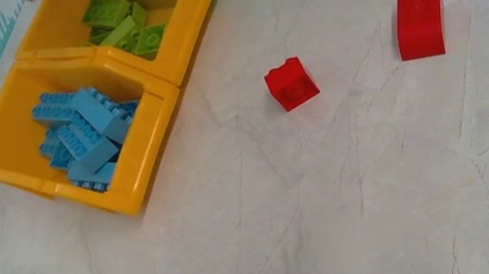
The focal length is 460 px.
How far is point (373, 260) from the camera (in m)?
0.30
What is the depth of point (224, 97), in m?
0.41
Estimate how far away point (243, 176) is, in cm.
37.4
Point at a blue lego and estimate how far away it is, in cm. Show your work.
Position in the image: (89, 147)
Edge pixels: (73, 155), (97, 132)
Span in the image = sqrt((97 - 73)**2 + (155 - 132)**2) = 33 px
Real span ~ 2.8 cm
Depth = focal length * real span / span in the image = 460 * 2.8 / 33 = 39.0 cm
